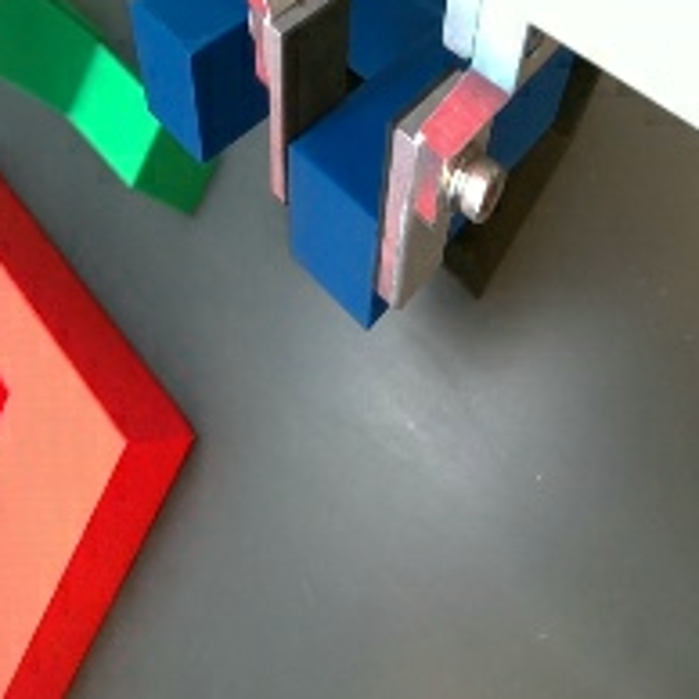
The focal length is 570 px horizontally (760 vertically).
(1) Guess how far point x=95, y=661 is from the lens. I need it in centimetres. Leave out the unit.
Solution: 29.3
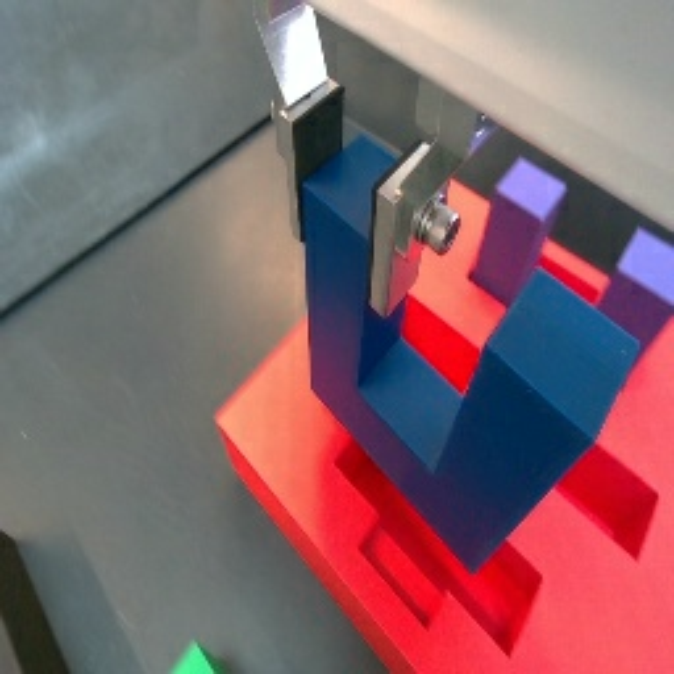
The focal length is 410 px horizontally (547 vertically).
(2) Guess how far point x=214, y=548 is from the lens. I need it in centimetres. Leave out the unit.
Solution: 25.3
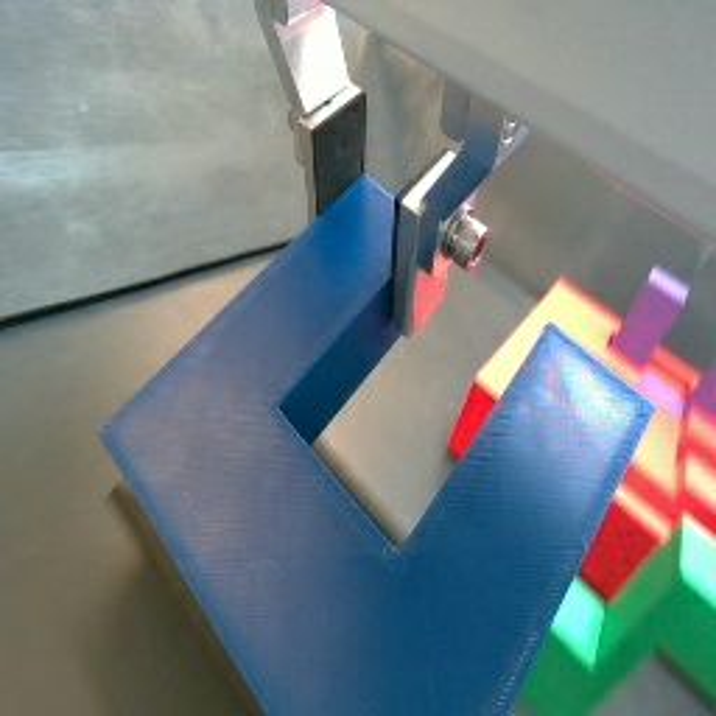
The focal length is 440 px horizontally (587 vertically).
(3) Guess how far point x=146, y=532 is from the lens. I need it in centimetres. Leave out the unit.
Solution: 17.8
